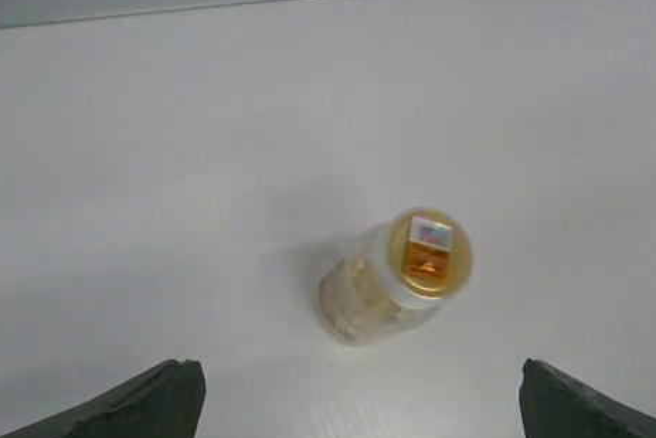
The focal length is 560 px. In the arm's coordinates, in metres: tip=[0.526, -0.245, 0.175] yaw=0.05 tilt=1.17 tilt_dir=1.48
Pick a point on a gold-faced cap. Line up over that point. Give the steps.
Gold-faced cap: pixel (430, 250)
Spot straight below the gripper: (266, 413)
Gap right in the picture ~ 0.046 m
Gap up in the picture ~ 0.058 m
Picture right, in the arm's axes = (cos(yaw), sin(yaw)) = (cos(0.05), sin(0.05)) = (0.999, 0.050)
Picture up, in the arm's axes = (-sin(yaw), cos(yaw)) = (-0.050, 0.999)
Move = gap right * picture right + gap up * picture up = 0.046 * (0.999, 0.050) + 0.058 * (-0.050, 0.999) = (0.043, 0.060) m
Target = tip + move = (0.526, -0.245) + (0.043, 0.060) = (0.569, -0.185) m
Length of the move = sqrt(0.043**2 + 0.060**2) = 0.074 m
Lined up already (within 0.02 m)? 0.074 >= 0.02, so no
